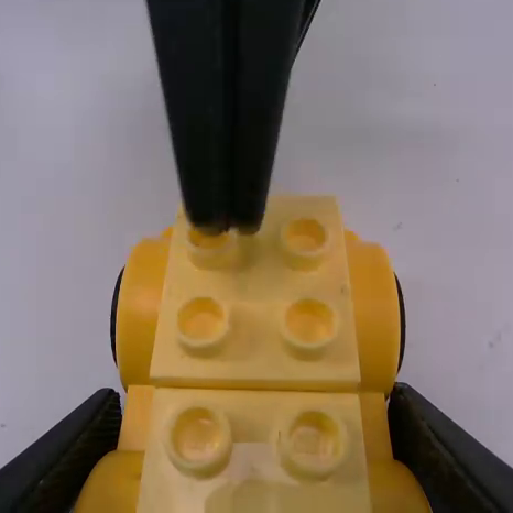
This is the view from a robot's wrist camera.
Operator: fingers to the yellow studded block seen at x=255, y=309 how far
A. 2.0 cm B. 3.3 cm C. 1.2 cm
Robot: B
